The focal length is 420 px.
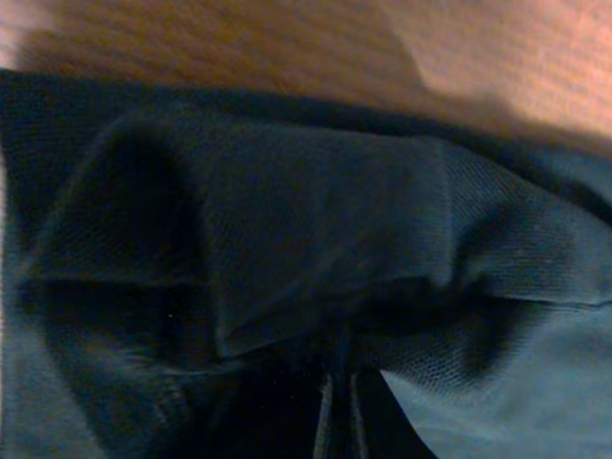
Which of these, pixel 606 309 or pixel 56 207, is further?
pixel 606 309

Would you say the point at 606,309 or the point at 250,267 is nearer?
the point at 250,267

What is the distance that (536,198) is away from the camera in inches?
3.96

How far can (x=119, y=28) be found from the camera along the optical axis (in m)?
0.08

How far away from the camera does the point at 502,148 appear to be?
10.2 cm

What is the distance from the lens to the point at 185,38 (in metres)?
0.08

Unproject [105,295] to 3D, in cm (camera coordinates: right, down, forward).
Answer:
(-4.3, 1.4, 9.2)

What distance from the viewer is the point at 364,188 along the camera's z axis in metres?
0.09

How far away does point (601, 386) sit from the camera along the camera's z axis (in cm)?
13.7

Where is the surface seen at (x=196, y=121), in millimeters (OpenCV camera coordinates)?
(-21, -21, 83)

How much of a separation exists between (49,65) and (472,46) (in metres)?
0.09

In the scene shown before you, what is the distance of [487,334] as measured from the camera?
0.352ft

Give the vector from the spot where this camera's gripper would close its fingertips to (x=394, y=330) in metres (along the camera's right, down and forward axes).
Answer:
(0.017, -0.008, 0.009)

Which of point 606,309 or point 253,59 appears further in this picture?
point 606,309

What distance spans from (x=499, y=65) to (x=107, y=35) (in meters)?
0.08

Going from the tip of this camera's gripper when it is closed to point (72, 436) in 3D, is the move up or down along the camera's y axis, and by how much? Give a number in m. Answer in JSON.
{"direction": "down", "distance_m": 0.018}

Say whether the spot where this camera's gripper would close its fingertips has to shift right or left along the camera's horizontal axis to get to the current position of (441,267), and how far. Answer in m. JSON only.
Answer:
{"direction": "right", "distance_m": 0.029}

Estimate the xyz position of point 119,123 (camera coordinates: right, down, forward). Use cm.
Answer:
(-3.5, -2.0, 8.1)

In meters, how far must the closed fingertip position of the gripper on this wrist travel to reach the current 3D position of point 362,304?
0.02

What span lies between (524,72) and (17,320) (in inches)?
5.10

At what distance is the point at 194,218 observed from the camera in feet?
0.29

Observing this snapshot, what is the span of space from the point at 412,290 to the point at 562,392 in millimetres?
76

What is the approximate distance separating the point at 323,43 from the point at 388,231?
4.3 centimetres

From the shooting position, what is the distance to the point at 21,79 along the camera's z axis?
7.9 centimetres

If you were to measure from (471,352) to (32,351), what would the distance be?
10.5cm
